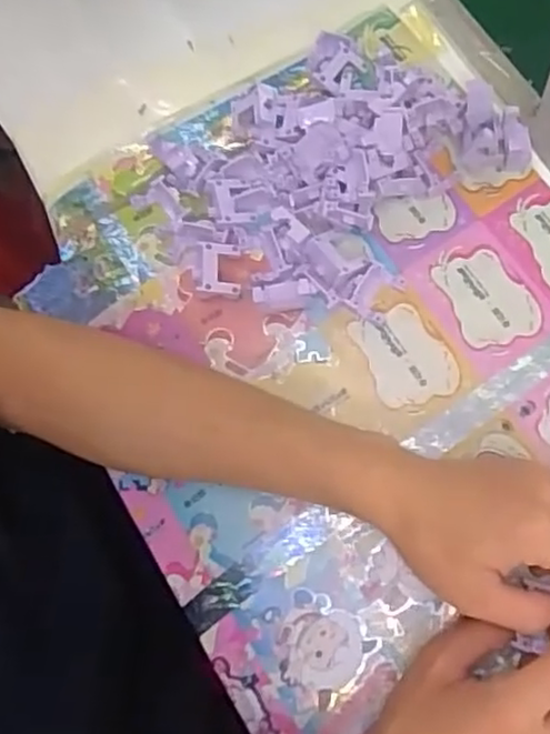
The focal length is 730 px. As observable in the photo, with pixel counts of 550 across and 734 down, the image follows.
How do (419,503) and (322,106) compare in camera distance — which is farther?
(322,106)

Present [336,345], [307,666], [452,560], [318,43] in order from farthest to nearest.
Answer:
1. [318,43]
2. [336,345]
3. [307,666]
4. [452,560]

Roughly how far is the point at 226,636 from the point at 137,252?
0.248m

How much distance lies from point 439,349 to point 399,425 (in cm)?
5.5

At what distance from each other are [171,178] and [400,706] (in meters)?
0.352

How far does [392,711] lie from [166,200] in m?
0.340

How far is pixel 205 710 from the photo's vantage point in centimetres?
58.1

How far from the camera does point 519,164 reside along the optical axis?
468 mm

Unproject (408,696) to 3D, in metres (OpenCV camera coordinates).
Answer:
(0.069, 0.164, 0.377)

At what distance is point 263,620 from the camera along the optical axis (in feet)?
1.416

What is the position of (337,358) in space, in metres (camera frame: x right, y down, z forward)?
(0.041, -0.007, 0.461)

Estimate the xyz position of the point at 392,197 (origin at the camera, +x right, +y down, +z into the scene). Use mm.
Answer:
(80, -116, 478)

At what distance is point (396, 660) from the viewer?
41.2 centimetres

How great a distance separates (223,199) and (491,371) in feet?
0.692

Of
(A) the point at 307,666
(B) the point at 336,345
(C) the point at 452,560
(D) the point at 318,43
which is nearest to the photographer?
(C) the point at 452,560

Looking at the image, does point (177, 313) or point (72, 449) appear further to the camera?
point (177, 313)

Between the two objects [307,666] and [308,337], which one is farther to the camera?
[308,337]

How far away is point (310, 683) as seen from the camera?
0.417m

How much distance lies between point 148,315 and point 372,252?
152 mm

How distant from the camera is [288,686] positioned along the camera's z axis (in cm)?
42.0

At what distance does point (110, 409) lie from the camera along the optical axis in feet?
1.377

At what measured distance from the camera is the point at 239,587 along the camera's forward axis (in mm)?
439

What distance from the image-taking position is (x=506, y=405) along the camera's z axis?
0.436 meters
